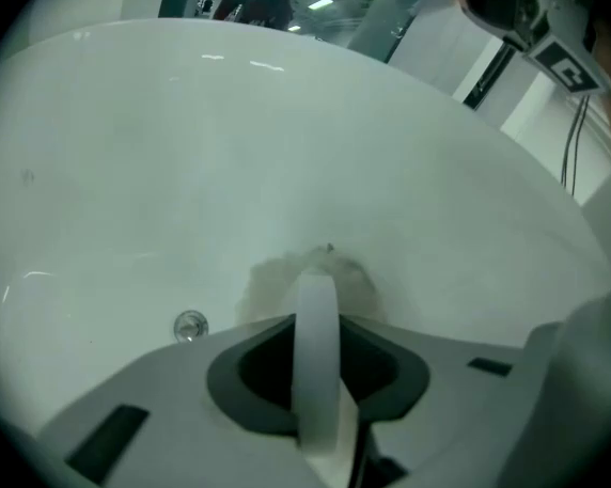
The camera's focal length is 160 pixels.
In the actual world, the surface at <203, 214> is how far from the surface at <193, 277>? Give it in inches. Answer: 5.2 inches.
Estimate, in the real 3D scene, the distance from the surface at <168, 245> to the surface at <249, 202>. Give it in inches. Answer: 8.1 inches.
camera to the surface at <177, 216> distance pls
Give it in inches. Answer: 10.8 inches.
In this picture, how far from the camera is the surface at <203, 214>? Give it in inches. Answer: 10.9 inches.
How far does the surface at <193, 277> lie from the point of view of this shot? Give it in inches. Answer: 11.8 inches.
